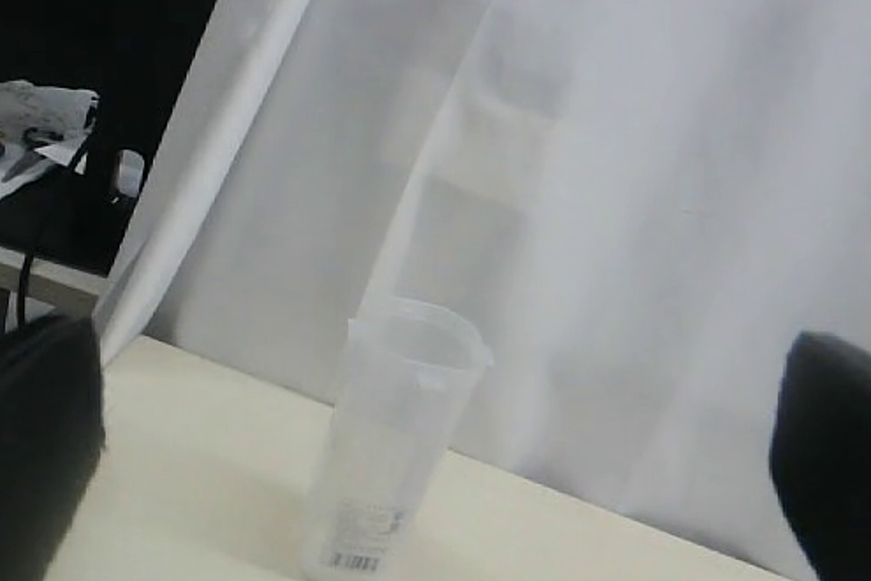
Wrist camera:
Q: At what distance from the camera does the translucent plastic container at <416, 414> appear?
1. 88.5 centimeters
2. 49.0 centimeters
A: 2
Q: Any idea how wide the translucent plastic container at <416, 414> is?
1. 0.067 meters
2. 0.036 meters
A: 1
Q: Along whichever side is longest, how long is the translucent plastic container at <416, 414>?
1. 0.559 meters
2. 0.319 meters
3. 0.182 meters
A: 3
